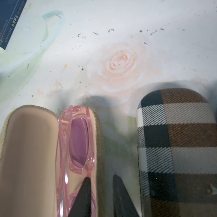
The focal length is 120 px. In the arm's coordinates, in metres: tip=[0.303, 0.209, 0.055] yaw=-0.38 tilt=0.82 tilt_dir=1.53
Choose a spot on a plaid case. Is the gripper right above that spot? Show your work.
Plaid case: pixel (180, 149)
Going straight down, the gripper lands at: (104, 178)
Error right in the picture ≈ 0.059 m
Error up in the picture ≈ 0.022 m
Picture right, in the arm's axes = (cos(yaw), sin(yaw)) = (cos(-0.38), sin(-0.38)) = (0.929, -0.371)
Picture up, in the arm's axes = (-sin(yaw), cos(yaw)) = (0.371, 0.929)
Move = error right × picture right + error up × picture up = 0.059 × (0.929, -0.371) + 0.022 × (0.371, 0.929) = (0.063, -0.001) m
New position = tip + move = (0.303, 0.209) + (0.063, -0.001) = (0.366, 0.208) m
Length of the move = √(0.063² + (-0.001)²) = 0.063 m
Lined up (within 0.02 m)? 0.063 ≥ 0.02, so no
